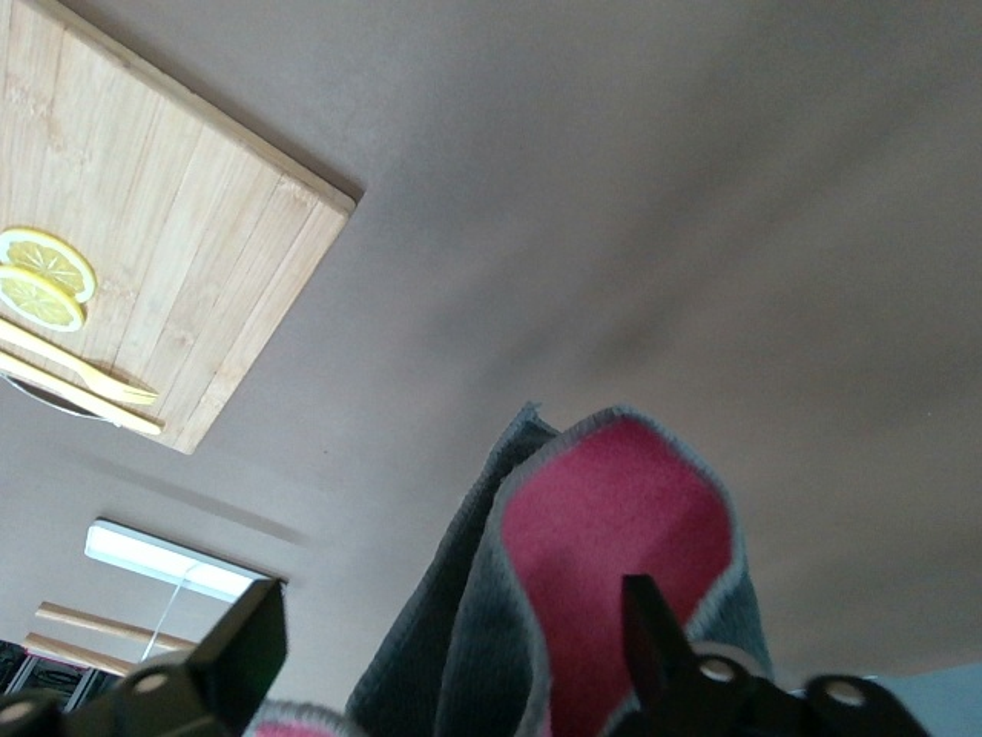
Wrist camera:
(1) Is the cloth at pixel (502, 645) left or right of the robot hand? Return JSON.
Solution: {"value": "right"}
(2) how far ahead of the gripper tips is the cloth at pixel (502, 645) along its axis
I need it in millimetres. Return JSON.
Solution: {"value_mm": 15}
